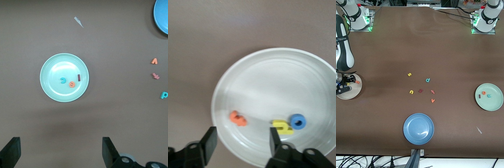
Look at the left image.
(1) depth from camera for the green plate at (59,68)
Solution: around 57.4 cm
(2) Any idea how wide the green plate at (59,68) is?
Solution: around 19.9 cm
